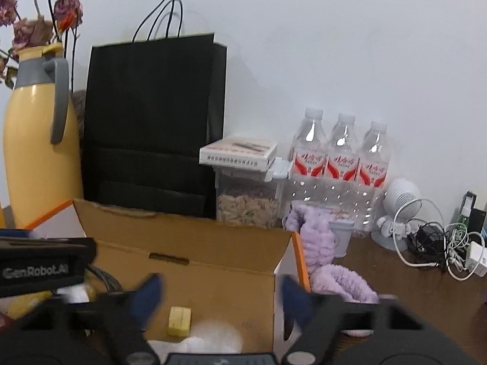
Is the small yellow block near x=179, y=321 more than 5 cm wide, edge to edge?
=> nope
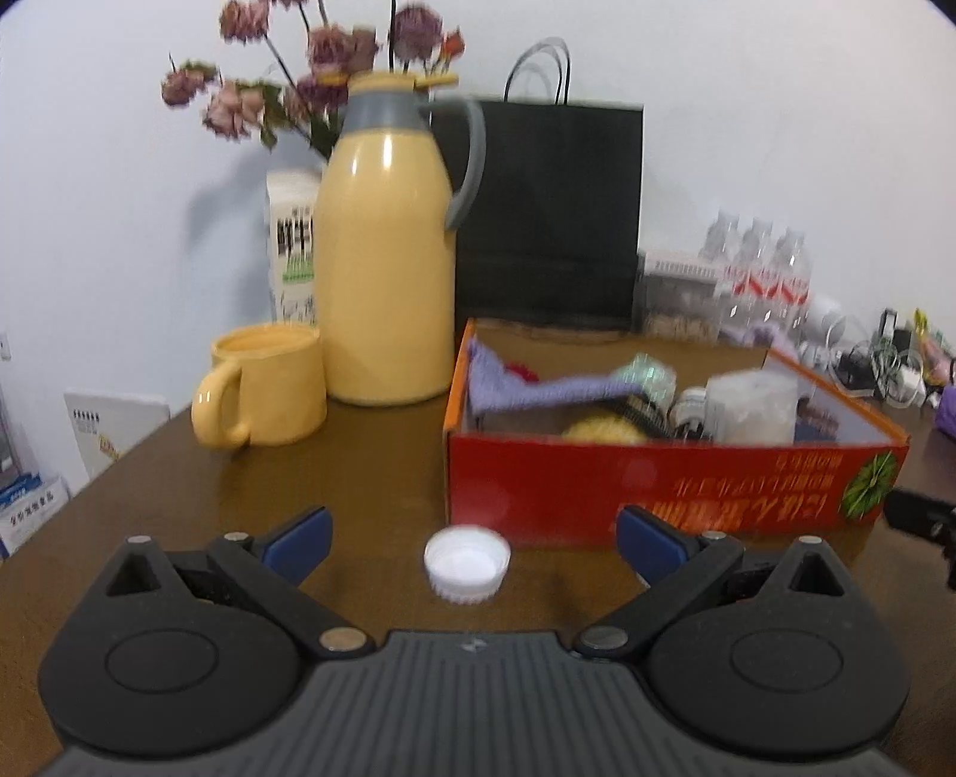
Is the white bottle cap near x=466, y=563 more than 2.7 cm wide, edge to edge?
=> yep
